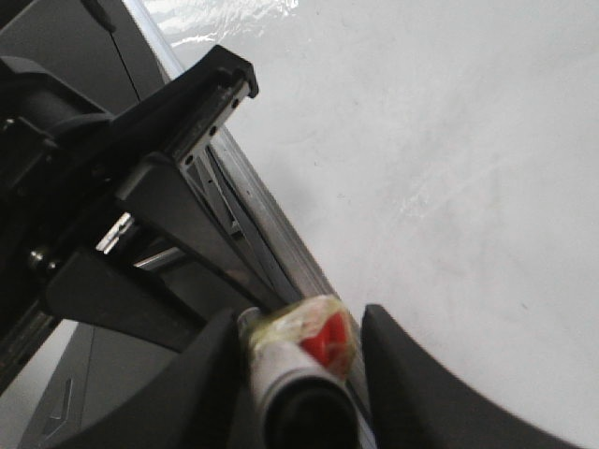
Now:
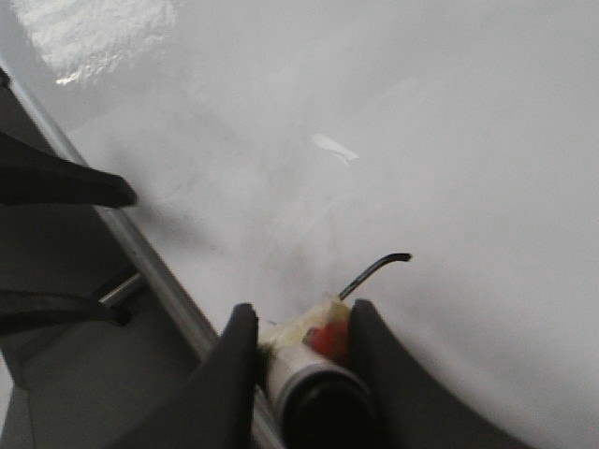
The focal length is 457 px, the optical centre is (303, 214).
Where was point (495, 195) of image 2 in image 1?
out of view
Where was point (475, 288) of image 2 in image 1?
out of view
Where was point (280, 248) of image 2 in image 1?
[424, 203]
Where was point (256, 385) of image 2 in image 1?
on the gripper
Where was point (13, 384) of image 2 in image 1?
hidden
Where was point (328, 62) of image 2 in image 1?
[522, 22]
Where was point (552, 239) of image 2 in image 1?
out of view
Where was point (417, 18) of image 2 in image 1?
out of view
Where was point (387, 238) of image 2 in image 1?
[564, 204]
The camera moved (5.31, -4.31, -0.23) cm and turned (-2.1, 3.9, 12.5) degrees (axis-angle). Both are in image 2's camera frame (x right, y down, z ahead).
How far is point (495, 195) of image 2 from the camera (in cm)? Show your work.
Match in image 1: out of view, so can't triangulate
Depth by eye ≈ 16.9 cm
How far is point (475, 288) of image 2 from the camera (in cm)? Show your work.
Match in image 1: out of view, so can't triangulate
Depth by eye ≈ 17.3 cm
